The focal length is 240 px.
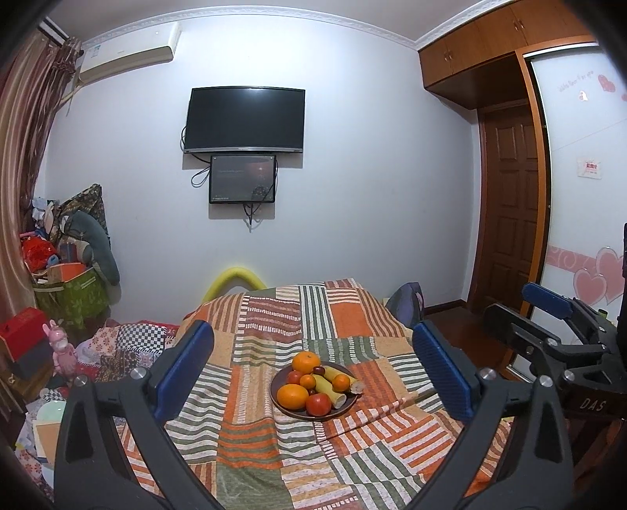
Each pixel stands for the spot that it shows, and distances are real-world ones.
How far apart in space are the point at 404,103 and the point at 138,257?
7.240ft

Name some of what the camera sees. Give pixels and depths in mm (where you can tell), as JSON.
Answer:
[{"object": "air conditioner", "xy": [129, 53]}, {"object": "peeled-end yellow banana", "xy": [328, 388], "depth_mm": 433}, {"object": "wooden door", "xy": [511, 212], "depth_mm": 1500}, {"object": "wall-mounted television", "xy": [245, 120], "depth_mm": 1220}, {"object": "large orange", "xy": [307, 362], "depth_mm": 506}, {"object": "dark round plate", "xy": [337, 411], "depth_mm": 397}]

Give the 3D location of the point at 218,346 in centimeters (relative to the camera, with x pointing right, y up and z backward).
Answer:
(-25.3, -24.7, -56.5)

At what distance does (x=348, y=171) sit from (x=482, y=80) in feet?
4.354

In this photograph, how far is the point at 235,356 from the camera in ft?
1.837

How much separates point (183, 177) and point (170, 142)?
0.830ft

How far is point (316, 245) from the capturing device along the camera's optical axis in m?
1.576

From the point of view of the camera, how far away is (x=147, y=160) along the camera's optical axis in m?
1.155

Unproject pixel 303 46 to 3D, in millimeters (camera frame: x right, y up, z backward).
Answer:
(-75, 1456, -1236)

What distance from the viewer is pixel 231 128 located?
1208mm

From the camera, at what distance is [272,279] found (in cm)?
154.2

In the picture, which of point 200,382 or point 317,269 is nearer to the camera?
point 200,382

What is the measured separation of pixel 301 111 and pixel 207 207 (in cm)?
81.8

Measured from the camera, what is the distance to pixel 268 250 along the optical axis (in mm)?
1497

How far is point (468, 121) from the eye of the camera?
5.667 feet

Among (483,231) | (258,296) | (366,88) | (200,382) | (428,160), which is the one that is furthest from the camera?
(483,231)

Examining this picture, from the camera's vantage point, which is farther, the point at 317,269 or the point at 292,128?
the point at 317,269

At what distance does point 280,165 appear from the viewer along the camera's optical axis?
140.3cm
